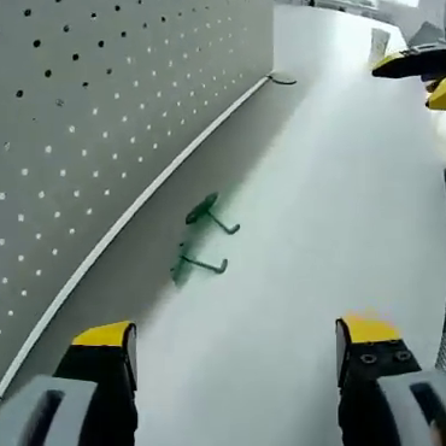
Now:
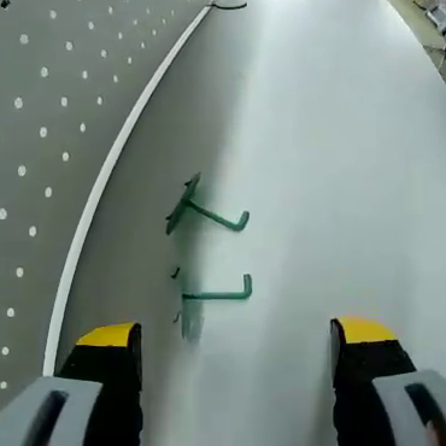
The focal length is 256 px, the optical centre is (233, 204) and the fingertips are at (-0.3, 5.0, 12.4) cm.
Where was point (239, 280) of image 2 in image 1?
[220, 261]
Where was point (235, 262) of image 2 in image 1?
[222, 250]
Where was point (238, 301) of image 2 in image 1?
[215, 273]
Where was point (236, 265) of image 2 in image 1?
[222, 252]
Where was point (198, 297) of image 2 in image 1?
[191, 261]
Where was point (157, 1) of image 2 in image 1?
[218, 61]
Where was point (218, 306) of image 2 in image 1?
[202, 272]
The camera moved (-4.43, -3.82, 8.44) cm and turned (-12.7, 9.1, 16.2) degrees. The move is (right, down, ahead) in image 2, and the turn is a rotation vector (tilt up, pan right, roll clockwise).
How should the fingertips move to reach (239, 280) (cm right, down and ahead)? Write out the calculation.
Match in image 1: (220, 261)
Lens distortion: small
Without the rotation = (220, 261) rotated by (12.7, -9.1, -16.2) degrees = (188, 211)
Disparity in y = 211 − 280 = -69 px
Pixels from centre = 211 − 204 = 7 px
Depth = (focal length × move down − pixels from centre × move ahead) / disparity = (256 × (-3.82) − 7 × 8.44) / (-69) = (-977.92 − 59.08) / (-69) = -1037 / (-69) = 15.0 cm
Right of the camera = (x − centre x) × depth / focal length = (239 − 233) × 15.0 / 256 = 0.4 cm
Down from the camera = (y − centre y) × depth / focal length = (280 − 204) × 15.0 / 256 = 4.5 cm
From the fingertips = (right, down, depth) − fingertips = (0.4, 4.5, 15.0) − (-0.3, 5.0, 12.4) = (0.7, -0.5, 2.6) cm
Is that point where the fingertips would close? no
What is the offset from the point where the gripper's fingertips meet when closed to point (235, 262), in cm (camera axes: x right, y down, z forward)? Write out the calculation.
Match in image 1: (222, 250)
Lens distortion: small
Without the rotation = (222, 250) rotated by (12.7, -9.1, -16.2) degrees = (187, 201)
Disparity in y = 201 − 262 = -61 px
Pixels from centre = 201 − 204 = -3 px
Depth = (focal length × move down − pixels from centre × move ahead) / disparity = (256 × (-3.82) − (-3) × 8.44) / (-61) = (-977.92 − (-25.32)) / (-61) = -952.6 / (-61) = 15.6 cm
Right of the camera = (x − centre x) × depth / focal length = (235 − 233) × 15.6 / 256 = 0.1 cm
Down from the camera = (y − centre y) × depth / focal length = (262 − 204) × 15.6 / 256 = 3.5 cm
From the fingertips = (right, down, depth) − fingertips = (0.1, 3.5, 15.6) − (-0.3, 5.0, 12.4) = (0.4, -1.5, 3.2) cm
Is that point where the fingertips would close? no
